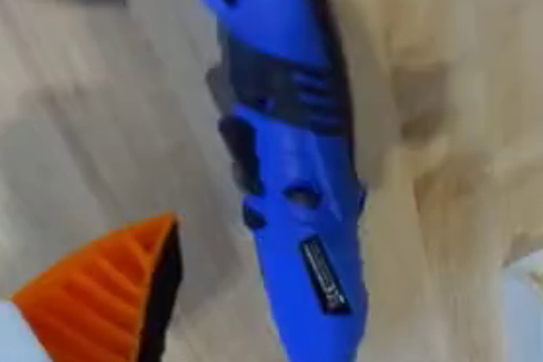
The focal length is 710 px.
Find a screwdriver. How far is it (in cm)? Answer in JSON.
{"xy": [286, 159], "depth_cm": 27.9}
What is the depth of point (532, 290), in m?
0.405
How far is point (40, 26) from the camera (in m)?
0.255
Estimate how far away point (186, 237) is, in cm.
32.6
